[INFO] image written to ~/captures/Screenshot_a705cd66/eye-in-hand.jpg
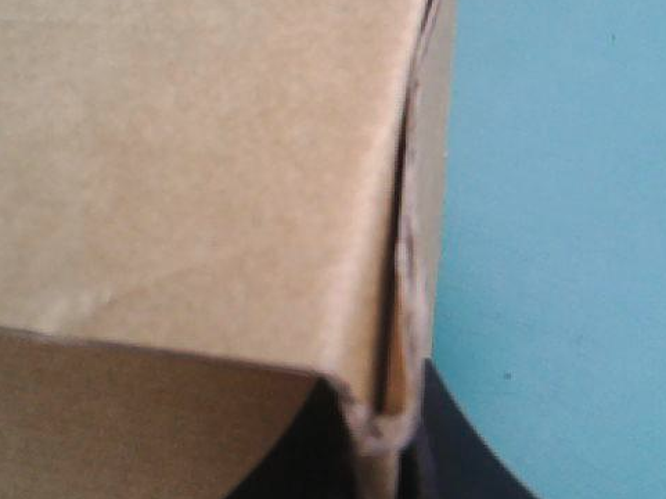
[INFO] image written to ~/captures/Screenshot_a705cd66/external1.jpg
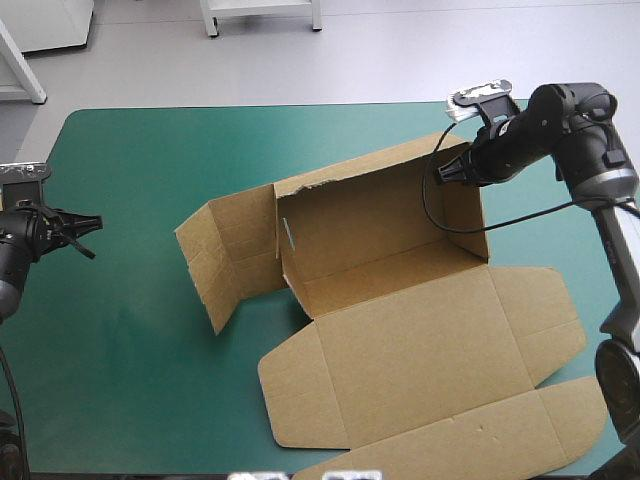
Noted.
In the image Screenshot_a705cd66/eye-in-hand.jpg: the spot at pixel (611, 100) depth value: 32.1 cm
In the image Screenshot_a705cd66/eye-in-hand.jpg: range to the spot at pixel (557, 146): 32.2 cm
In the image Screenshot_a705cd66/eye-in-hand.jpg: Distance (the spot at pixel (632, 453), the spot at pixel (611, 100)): 16.4 cm
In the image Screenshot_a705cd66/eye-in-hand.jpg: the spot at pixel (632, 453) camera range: 30.6 cm
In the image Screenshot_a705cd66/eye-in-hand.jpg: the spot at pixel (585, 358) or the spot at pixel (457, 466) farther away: the spot at pixel (585, 358)
